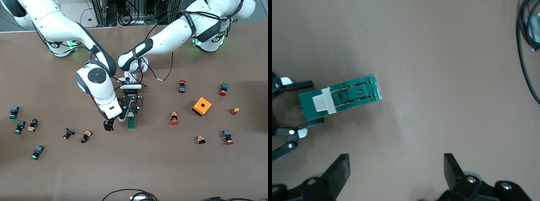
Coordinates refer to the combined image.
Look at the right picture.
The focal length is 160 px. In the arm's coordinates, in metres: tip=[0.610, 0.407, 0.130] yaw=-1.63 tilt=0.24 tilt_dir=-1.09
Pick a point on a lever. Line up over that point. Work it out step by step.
Lever: at (322, 100)
Going straight down, the gripper lands at: (385, 134)
Offset right in the image ≈ -0.092 m
Offset up in the image ≈ 0.062 m
Image right, in the arm's axes = (cos(yaw), sin(yaw)) = (cos(-1.63), sin(-1.63)) = (-0.059, -0.998)
Image up, in the arm's axes = (-sin(yaw), cos(yaw)) = (0.998, -0.059)
Move = offset right * image right + offset up * image up = -0.092 * (-0.059, -0.998) + 0.062 * (0.998, -0.059) = (0.067, 0.088) m
New position = tip + move = (0.610, 0.407) + (0.067, 0.088) = (0.677, 0.495) m
Distance to move = sqrt(0.067^2 + 0.088^2) = 0.111 m
Lined up already (within 0.02 m)? 0.111 >= 0.02, so no
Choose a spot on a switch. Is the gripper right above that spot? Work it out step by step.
Switch: at (339, 97)
Going straight down, the gripper lands at: (385, 134)
Offset right in the image ≈ -0.072 m
Offset up in the image ≈ 0.067 m
Image right, in the arm's axes = (cos(yaw), sin(yaw)) = (cos(-1.63), sin(-1.63)) = (-0.059, -0.998)
Image up, in the arm's axes = (-sin(yaw), cos(yaw)) = (0.998, -0.059)
Move = offset right * image right + offset up * image up = -0.072 * (-0.059, -0.998) + 0.067 * (0.998, -0.059) = (0.071, 0.068) m
New position = tip + move = (0.610, 0.407) + (0.071, 0.068) = (0.681, 0.475) m
Distance to move = sqrt(0.071^2 + 0.068^2) = 0.098 m
Lined up (within 0.02 m)? 0.098 >= 0.02, so no
